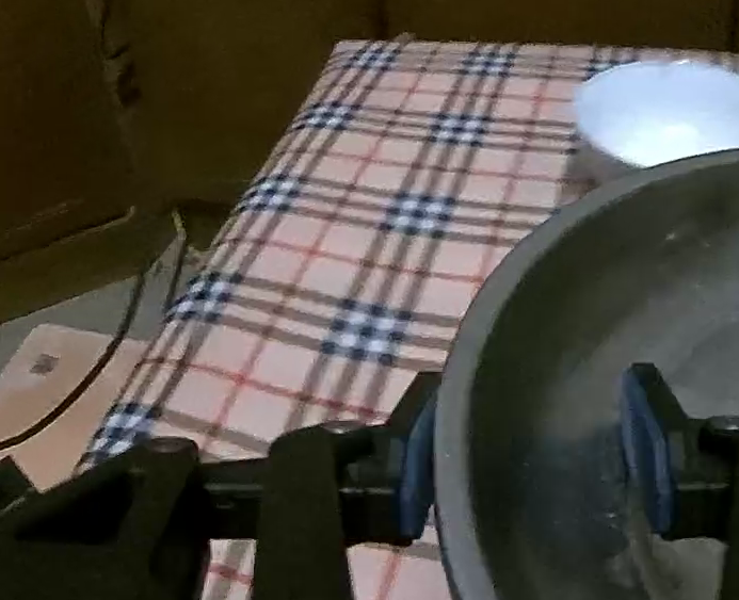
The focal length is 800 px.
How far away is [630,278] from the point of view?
188 millimetres

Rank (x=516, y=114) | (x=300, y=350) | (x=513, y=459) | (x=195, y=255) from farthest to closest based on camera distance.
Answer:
(x=195, y=255), (x=516, y=114), (x=300, y=350), (x=513, y=459)

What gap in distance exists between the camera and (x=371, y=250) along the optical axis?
1.515 feet

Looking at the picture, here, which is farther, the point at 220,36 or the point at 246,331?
the point at 220,36

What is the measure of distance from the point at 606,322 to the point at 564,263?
0.063 ft

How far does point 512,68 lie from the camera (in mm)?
602

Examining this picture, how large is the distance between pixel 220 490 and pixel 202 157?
1.008 meters

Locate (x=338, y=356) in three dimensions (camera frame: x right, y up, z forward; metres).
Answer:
(-0.016, -0.029, 0.406)

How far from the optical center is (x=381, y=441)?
11.3 cm

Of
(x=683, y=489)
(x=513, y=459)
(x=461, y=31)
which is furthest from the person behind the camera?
(x=461, y=31)

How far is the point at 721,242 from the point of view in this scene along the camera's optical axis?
0.194 meters

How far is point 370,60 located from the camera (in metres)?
0.647

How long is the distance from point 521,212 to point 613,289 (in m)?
0.294

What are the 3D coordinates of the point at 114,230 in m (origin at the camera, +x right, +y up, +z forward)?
(-0.381, 0.093, 1.138)

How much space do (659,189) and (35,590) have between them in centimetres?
16.8

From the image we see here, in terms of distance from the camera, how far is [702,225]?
0.633ft

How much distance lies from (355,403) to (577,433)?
0.224m

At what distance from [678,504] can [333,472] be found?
0.045 metres

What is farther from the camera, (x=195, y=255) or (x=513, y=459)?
(x=195, y=255)

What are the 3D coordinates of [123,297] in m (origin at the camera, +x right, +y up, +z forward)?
(-0.371, -0.003, 1.158)

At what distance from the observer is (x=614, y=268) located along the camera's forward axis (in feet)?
0.608

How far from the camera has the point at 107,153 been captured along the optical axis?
106.9cm

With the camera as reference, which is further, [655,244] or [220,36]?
[220,36]
